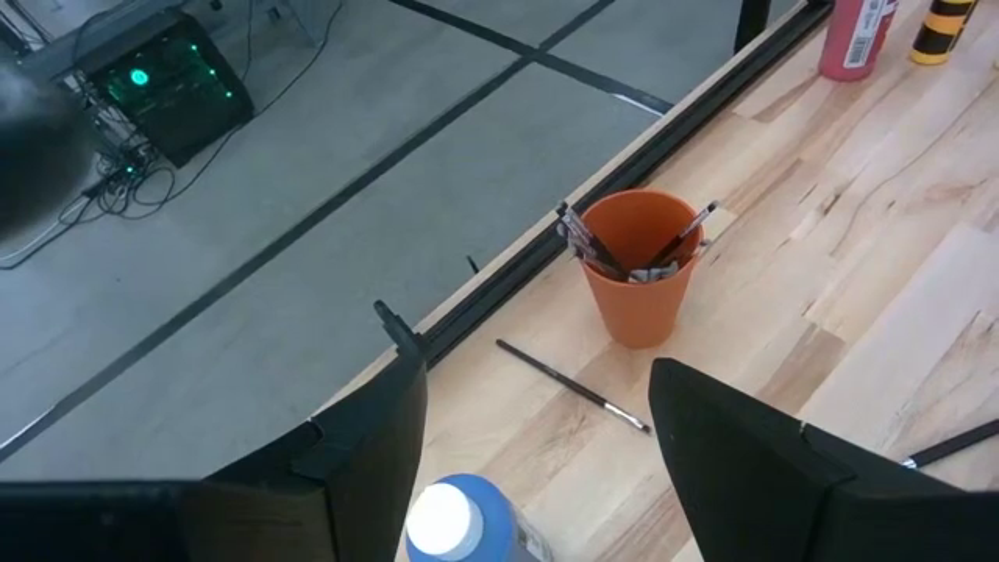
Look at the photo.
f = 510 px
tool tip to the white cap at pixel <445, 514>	12 centimeters
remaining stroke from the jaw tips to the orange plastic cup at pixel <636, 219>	26 centimeters
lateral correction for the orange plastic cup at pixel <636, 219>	right
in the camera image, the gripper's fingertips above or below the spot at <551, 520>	above
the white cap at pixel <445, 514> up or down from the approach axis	down
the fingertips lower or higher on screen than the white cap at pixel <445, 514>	higher
